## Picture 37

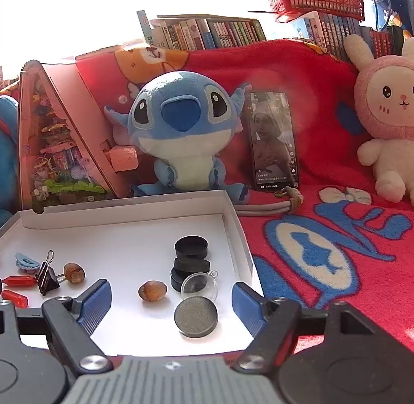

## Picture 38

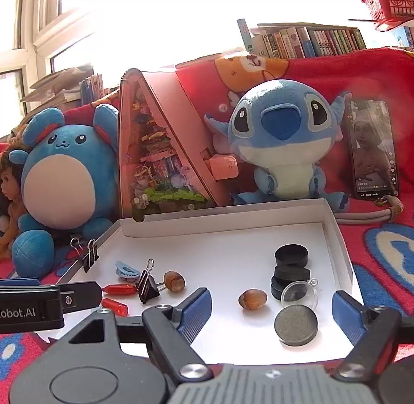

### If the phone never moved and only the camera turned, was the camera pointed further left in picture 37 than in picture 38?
No

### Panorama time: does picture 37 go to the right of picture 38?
Yes

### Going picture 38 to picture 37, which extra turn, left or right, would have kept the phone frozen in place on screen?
Left

